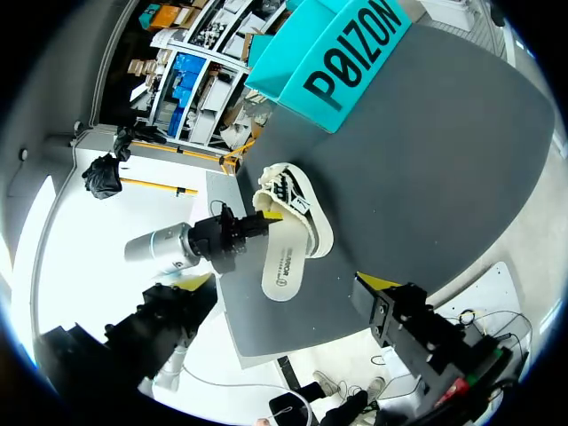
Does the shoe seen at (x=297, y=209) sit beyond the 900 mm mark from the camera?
nope
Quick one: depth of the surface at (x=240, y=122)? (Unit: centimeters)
Approximately 229.1 cm.
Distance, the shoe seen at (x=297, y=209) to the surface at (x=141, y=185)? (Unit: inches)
About 60.3 in apart.
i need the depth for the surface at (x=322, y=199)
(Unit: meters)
It's 0.382 m away.
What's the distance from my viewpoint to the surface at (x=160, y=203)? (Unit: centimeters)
I'd estimate 175.7 cm.
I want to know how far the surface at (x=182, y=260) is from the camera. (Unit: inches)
Estimated at 12.5 in.
